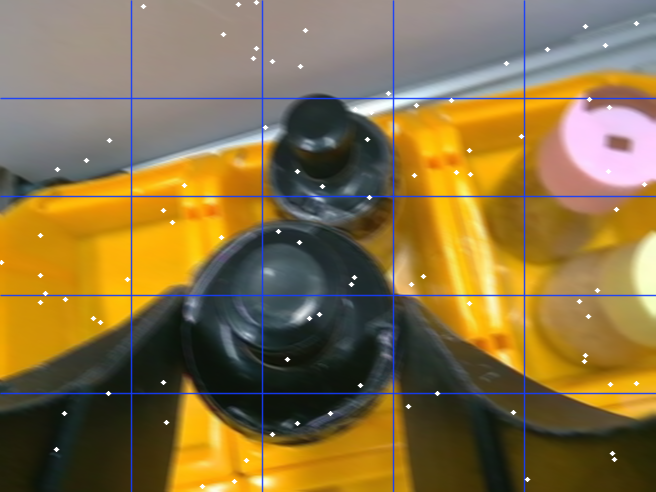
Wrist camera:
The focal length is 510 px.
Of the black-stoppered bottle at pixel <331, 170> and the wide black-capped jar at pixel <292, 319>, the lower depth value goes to the wide black-capped jar.
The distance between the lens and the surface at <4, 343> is 25 centimeters.
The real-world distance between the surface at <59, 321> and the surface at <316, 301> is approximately 24 centimeters.
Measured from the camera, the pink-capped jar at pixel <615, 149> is 21 centimeters away.
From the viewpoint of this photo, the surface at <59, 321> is 30 centimeters away.
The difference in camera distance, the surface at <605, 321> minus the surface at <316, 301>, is 11 centimeters.
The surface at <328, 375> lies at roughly 12 centimeters from the camera.
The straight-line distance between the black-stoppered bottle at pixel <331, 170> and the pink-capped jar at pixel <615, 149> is 12 centimeters.
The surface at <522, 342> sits 29 centimeters from the camera.
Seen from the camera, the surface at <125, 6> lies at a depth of 25 centimeters.
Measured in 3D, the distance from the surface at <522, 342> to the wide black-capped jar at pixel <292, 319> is 22 centimeters.
